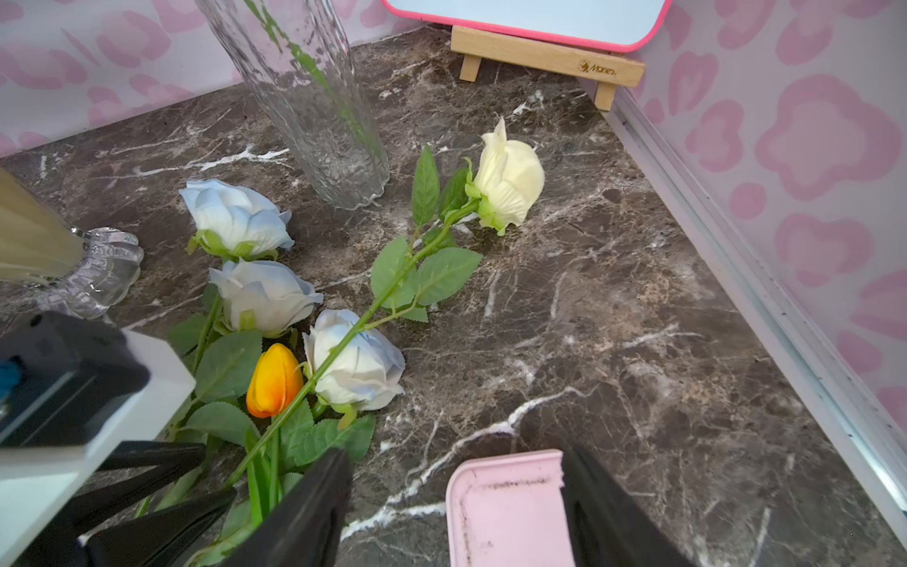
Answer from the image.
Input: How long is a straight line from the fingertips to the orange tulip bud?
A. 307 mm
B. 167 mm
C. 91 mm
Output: B
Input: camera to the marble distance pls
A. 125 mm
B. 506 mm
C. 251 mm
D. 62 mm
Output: C
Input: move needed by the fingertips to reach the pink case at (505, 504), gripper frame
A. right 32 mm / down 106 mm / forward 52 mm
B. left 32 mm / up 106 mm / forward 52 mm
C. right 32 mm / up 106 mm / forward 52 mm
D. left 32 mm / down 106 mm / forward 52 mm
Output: A
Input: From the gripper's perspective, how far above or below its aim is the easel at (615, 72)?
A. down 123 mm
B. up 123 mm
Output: B
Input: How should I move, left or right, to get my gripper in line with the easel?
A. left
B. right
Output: B
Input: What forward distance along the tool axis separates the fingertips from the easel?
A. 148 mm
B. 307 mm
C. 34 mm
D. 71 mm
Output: B
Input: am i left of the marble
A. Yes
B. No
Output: A
